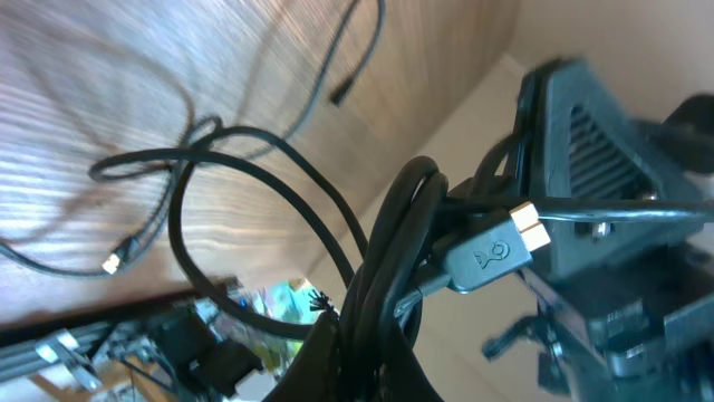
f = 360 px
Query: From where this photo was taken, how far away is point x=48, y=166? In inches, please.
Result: About 9.4in
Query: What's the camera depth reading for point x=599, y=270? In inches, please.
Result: About 5.7in
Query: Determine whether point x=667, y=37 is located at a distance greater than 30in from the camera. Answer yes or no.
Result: No
